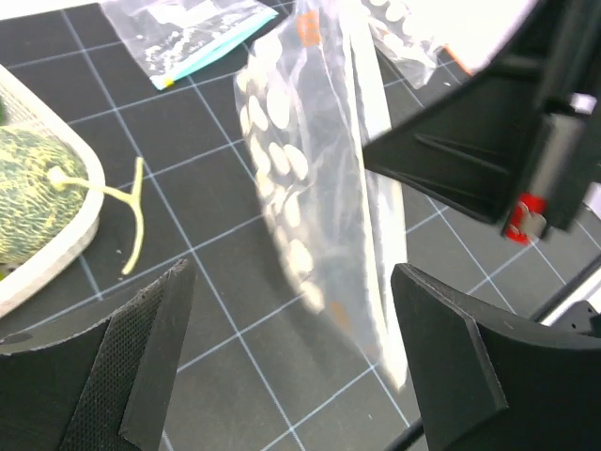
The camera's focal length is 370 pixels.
[request] bag visible?
[reply] yes
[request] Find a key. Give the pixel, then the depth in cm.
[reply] not in frame
